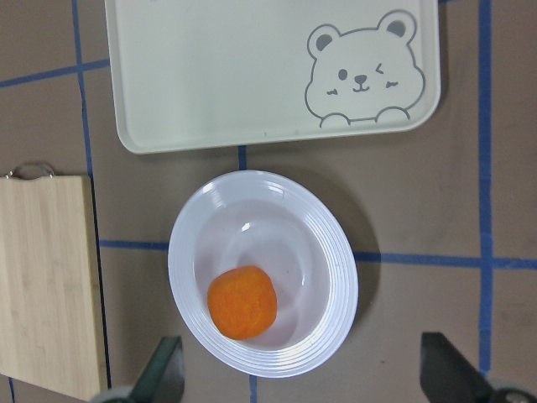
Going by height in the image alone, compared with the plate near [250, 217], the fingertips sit lower.
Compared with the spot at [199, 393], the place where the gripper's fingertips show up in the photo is higher.
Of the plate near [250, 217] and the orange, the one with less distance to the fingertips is the orange.
